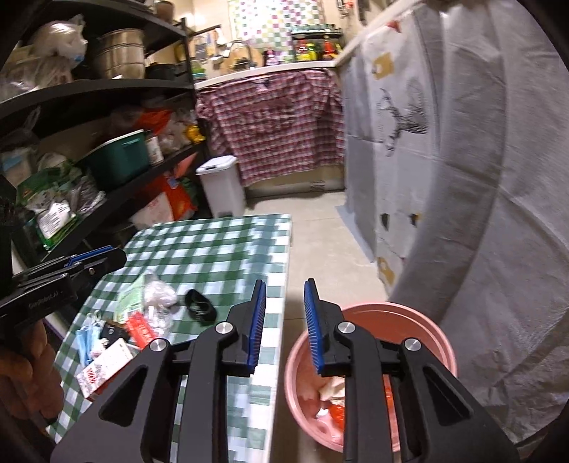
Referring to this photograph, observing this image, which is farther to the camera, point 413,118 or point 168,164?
point 168,164

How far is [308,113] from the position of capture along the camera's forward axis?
1084 millimetres

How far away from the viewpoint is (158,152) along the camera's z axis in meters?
0.748

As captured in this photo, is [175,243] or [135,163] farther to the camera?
[135,163]

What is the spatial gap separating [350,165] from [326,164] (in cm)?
27.3

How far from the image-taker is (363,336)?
7.3 cm

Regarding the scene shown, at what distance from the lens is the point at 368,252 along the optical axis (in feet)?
2.788

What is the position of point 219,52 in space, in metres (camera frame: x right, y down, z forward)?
(-0.533, -1.477, 1.302)

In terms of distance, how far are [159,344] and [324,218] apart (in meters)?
1.120

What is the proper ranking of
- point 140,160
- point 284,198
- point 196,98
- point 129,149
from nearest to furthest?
point 129,149 → point 140,160 → point 196,98 → point 284,198

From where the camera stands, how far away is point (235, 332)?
77 mm

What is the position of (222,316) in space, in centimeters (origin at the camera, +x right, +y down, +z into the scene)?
(-9.7, 13.1, 31.5)

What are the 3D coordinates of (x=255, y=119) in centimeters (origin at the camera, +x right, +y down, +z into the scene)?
(-16.3, -62.8, 111.4)

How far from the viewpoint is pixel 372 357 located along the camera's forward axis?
0.061m

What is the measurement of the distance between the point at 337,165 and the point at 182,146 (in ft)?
3.029

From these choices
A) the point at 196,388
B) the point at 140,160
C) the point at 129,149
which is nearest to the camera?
the point at 196,388

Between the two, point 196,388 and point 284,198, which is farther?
point 284,198

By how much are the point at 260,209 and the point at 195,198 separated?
1.322 ft

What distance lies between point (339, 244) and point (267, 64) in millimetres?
1458

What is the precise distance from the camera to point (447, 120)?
0.731ft

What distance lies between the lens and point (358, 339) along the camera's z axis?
71 mm

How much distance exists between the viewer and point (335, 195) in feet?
4.485

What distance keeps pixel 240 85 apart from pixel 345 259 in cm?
105.6
